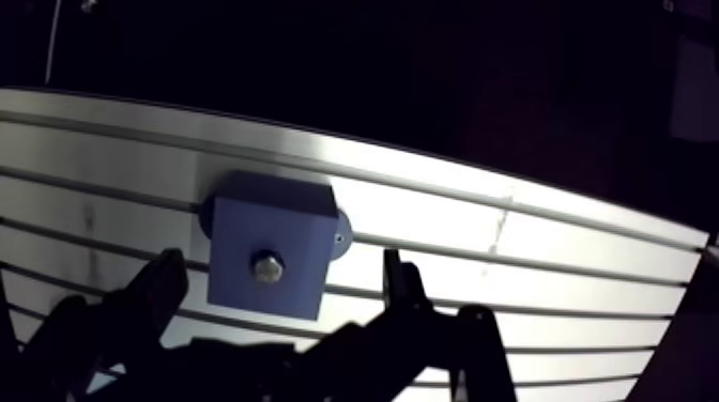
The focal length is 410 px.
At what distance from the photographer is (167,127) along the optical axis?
27.8 cm

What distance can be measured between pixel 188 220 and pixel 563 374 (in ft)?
1.426

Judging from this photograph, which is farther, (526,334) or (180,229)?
(526,334)

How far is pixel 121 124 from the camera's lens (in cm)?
27.2

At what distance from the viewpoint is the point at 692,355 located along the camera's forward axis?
1.055 meters

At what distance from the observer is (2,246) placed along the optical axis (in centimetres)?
29.0

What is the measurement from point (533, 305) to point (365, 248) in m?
0.183

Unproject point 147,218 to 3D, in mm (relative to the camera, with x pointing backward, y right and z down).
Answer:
(-300, -167, 5)

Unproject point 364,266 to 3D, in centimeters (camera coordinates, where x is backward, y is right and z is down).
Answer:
(-33.2, 0.7, 4.4)

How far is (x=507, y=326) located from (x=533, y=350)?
6.0cm

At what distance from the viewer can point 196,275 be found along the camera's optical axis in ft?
1.046

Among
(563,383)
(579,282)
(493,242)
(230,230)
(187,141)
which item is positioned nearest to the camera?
(230,230)

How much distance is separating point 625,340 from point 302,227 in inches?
17.04

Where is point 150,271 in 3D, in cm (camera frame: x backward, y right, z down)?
(-14.2, -7.9, 2.3)

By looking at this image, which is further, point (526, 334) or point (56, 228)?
point (526, 334)

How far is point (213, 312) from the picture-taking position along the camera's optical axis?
0.335 meters

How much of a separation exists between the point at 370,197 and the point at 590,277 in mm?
249

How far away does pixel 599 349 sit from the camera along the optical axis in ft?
1.359

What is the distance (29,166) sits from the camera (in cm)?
27.0

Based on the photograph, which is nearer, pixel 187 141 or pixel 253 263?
pixel 253 263

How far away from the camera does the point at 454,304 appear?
358 mm

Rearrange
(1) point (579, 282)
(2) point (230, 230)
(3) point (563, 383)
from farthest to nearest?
(3) point (563, 383) > (1) point (579, 282) > (2) point (230, 230)

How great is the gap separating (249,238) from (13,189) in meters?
0.250
